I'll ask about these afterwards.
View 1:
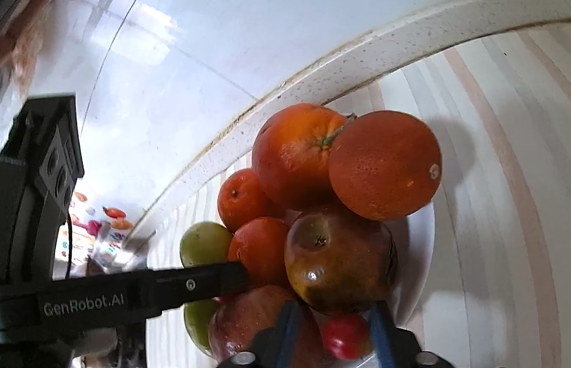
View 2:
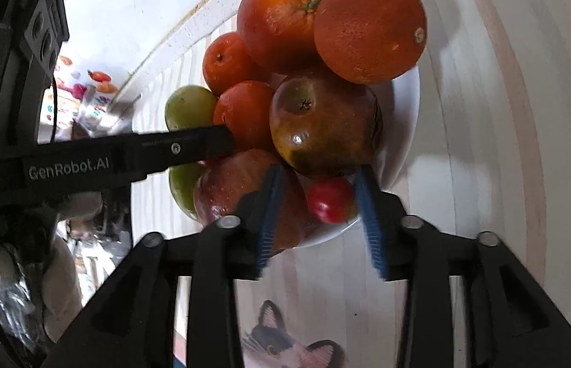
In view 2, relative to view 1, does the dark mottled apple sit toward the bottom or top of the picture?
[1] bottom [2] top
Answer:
[2] top
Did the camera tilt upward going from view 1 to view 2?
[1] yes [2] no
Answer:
[2] no
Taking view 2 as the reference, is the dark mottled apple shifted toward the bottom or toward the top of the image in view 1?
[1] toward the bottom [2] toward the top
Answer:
[1] toward the bottom
